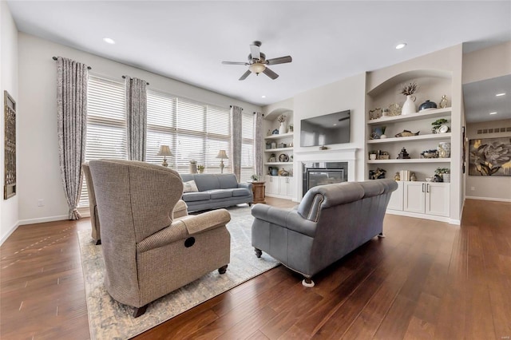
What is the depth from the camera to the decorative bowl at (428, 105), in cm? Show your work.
Edges: (418, 108), (437, 105)
True size across the line of sight ≈ 39.1 cm
Apparent size = √((437 - 418)² + (108 - 105)²) = 19 px
Focal length ≈ 200 px
Distance = focal length × true size / apparent size = 200 × 39.1 / 19 = 411.6 cm
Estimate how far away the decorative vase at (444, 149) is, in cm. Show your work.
Edges: (443, 141), (443, 158)
True size across the line of sight ≈ 32.2 cm
Apparent size = 158 - 141 = 17 px
Distance = focal length × true size / apparent size = 200 × 32.2 / 17 = 378.8 cm
